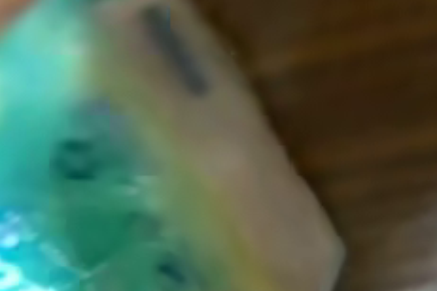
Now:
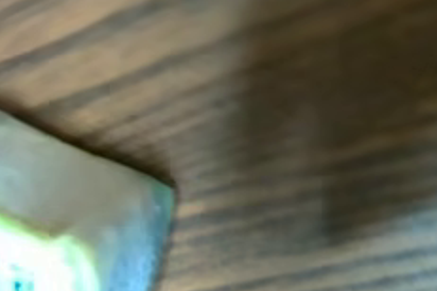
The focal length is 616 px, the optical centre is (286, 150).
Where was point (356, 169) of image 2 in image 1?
out of view
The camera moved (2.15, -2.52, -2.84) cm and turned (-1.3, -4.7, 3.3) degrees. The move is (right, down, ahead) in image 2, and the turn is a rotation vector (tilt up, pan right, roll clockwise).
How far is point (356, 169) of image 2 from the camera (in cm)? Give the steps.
Same point in image 1: out of view, so can't triangulate
Depth by eye ≈ 10.0 cm
